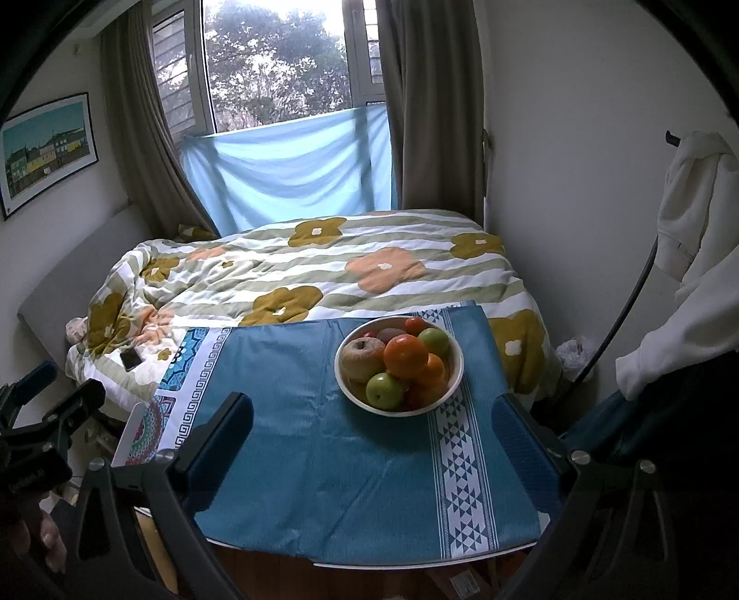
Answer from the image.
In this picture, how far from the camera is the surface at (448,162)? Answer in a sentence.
It's about 1358 millimeters away.
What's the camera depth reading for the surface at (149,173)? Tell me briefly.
Maybe 1217 millimeters.
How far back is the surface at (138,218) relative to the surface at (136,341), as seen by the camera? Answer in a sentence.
It's 455 millimeters farther away.
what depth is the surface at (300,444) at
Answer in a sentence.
Its depth is about 365 millimeters.
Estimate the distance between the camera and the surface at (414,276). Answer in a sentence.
That's 980 millimeters.
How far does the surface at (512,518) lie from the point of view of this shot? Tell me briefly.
Maybe 250 millimeters.
